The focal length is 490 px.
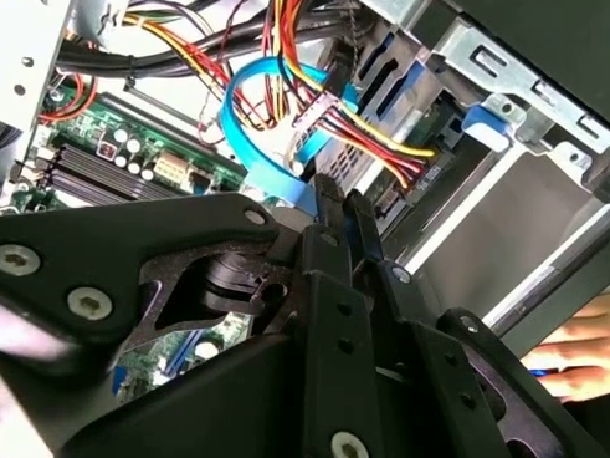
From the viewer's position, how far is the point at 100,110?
312 mm

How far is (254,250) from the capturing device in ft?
0.360

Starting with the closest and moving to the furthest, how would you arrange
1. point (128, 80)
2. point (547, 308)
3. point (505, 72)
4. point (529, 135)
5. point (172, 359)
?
point (505, 72) → point (529, 135) → point (547, 308) → point (128, 80) → point (172, 359)

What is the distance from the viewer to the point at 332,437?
6.5 centimetres

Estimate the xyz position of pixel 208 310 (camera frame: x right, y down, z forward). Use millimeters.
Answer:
(-22, 18, 109)

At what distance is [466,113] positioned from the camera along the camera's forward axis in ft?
0.589

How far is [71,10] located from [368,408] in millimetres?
144

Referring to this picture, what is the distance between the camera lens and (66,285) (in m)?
0.070

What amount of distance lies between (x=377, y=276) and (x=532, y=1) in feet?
0.300

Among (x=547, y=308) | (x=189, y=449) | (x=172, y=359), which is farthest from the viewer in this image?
(x=172, y=359)

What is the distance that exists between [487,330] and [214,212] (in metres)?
0.073

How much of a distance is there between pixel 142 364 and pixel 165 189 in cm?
18.7

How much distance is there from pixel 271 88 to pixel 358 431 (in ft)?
0.690

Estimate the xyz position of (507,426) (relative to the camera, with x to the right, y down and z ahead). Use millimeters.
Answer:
(44, 42, 104)

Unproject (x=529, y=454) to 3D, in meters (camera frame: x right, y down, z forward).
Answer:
(0.046, 0.046, 0.099)

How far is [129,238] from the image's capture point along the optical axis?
0.085 m

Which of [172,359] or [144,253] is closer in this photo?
[144,253]

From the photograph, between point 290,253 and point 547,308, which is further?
point 547,308

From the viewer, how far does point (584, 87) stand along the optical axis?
0.511 ft

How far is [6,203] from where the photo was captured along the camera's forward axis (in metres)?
0.333

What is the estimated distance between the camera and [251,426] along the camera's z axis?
0.070 m

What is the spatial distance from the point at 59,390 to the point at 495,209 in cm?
25.7

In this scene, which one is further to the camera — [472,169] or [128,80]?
[128,80]
